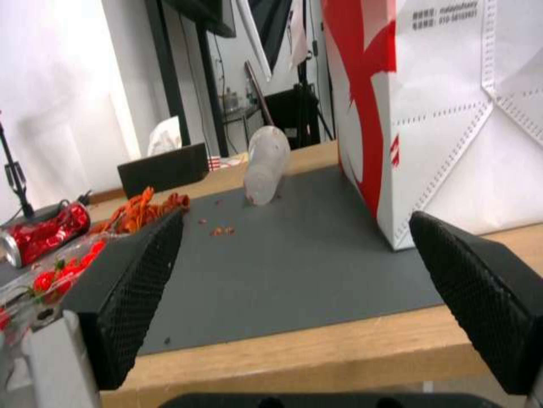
Estimate the camera's range to the spot at pixel x=248, y=85.
Answer: 267.0 cm
Checking: how far is the spot at pixel x=47, y=262 from the spot at pixel x=248, y=85?
Answer: 239.1 cm
Find out if the spot at pixel x=386, y=188 is farther than 10 cm from the camera
Answer: Yes
The spot at pixel x=13, y=31 is how far from the camera?
Answer: 78.2 cm
Out of the spot at pixel x=290, y=366 and the spot at pixel x=365, y=115, which is closer in?
Answer: The spot at pixel x=290, y=366
